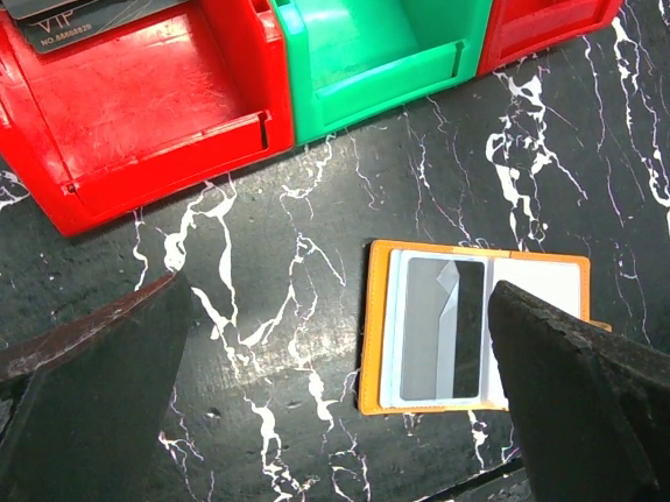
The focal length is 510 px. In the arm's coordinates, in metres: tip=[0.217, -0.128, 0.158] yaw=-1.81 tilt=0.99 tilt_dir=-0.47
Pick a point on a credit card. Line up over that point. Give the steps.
Credit card: at (60, 27)
Where the gripper would land: (255, 276)
Error right in the image ≈ -0.102 m
Error up in the image ≈ 0.124 m
Image right, in the arm's axes = (cos(yaw), sin(yaw)) = (cos(-1.81), sin(-1.81)) = (-0.237, -0.972)
Image up, in the arm's axes = (-sin(yaw), cos(yaw)) = (0.972, -0.237)
Move = error right × image right + error up × image up = -0.102 × (-0.237, -0.972) + 0.124 × (0.972, -0.237) = (0.145, 0.070) m
Goal = tip + move = (0.217, -0.128) + (0.145, 0.070) = (0.362, -0.058) m
Length of the move = √(0.145² + 0.070²) = 0.161 m
Already lined up (within 0.02 m)? 0.161 ≥ 0.02, so no
